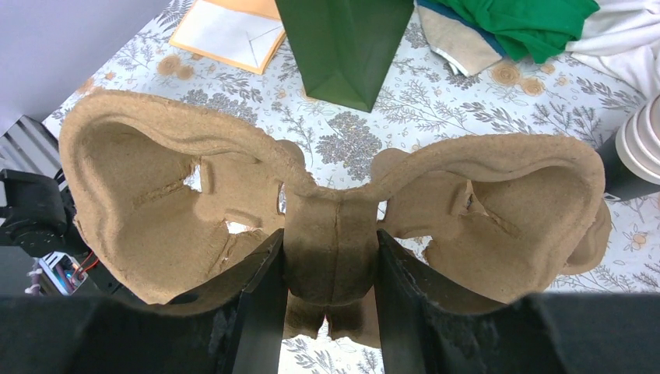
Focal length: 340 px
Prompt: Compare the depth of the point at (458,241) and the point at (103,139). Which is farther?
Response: the point at (458,241)

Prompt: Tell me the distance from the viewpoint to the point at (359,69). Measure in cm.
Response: Roughly 42.4 cm.

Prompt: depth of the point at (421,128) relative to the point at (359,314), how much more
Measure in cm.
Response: Estimated 35.0 cm.

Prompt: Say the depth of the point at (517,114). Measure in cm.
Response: 46.9 cm from the camera.

